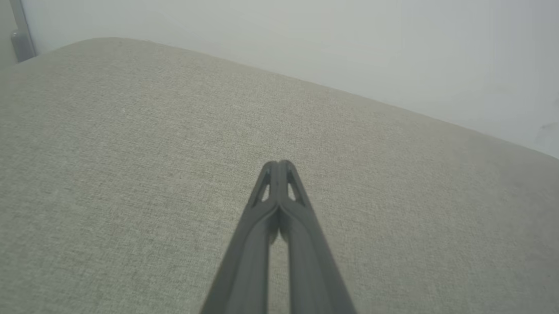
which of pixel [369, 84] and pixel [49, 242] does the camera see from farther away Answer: pixel [369, 84]
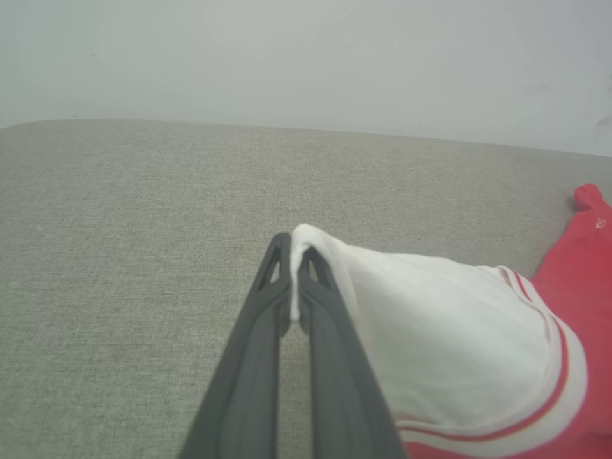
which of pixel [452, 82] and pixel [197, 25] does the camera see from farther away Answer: pixel [452, 82]
